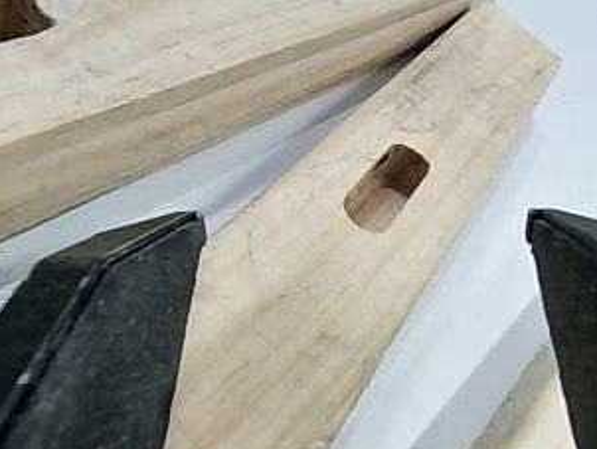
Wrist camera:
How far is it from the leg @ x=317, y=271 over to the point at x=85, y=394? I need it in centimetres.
5.4 centimetres
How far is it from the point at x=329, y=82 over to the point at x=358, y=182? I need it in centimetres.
4.3 centimetres
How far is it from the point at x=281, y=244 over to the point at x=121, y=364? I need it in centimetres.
4.3 centimetres
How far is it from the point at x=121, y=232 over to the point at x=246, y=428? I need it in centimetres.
3.6 centimetres
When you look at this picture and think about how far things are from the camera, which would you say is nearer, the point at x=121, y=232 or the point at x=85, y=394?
the point at x=85, y=394
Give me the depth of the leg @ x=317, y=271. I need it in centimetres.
11.4 centimetres
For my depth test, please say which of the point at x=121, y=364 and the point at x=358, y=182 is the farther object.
the point at x=358, y=182
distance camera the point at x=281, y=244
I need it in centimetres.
11.5 centimetres
